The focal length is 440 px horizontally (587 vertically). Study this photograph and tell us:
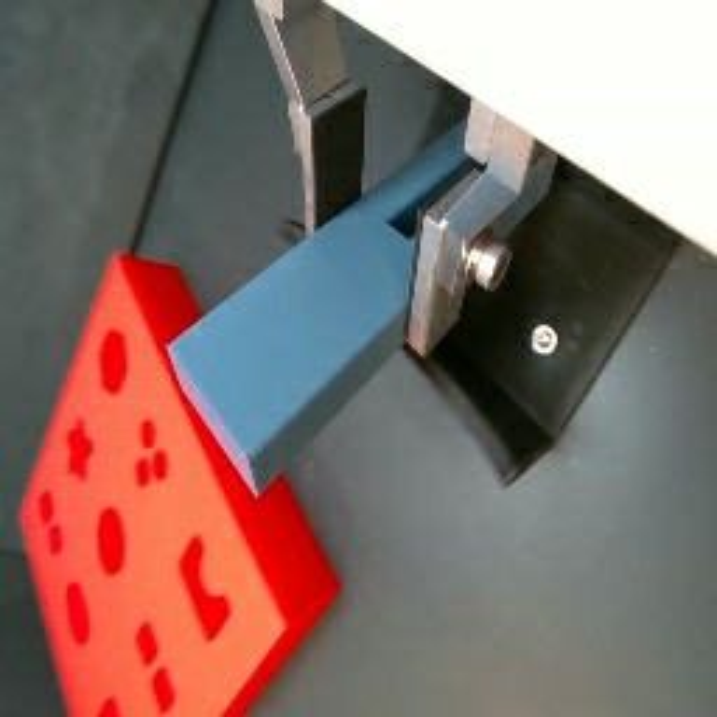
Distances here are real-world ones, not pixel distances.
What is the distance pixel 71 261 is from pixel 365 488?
0.992 ft

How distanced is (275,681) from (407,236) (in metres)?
0.238

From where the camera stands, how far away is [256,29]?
30.7cm

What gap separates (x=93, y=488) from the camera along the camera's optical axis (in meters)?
0.324

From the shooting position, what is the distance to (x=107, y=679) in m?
0.309

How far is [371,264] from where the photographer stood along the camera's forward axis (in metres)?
0.152

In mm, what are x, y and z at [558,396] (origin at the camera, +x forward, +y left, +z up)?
(190, -91, -11)

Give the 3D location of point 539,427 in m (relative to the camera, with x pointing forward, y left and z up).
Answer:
(0.190, -0.082, -0.021)

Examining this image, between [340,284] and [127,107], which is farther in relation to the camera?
[127,107]

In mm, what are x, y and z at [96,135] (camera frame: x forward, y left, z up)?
(345, 201, 134)

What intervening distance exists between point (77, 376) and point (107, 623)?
5.53 inches

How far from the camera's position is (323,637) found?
26.7 centimetres

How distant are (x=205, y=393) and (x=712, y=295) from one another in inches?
7.38

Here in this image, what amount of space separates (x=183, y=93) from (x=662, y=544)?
382 mm

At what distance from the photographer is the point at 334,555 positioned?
263mm

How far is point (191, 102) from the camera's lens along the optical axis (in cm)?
34.5

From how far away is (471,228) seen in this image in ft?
0.377

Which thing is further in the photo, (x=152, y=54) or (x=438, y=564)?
(x=152, y=54)

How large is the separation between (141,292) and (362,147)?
209 mm

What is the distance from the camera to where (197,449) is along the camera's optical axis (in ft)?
0.846

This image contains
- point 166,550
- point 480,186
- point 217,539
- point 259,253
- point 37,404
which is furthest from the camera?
point 37,404

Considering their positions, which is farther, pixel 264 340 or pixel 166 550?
pixel 166 550

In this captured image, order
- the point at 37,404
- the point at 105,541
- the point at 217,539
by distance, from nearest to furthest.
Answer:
the point at 217,539 → the point at 105,541 → the point at 37,404
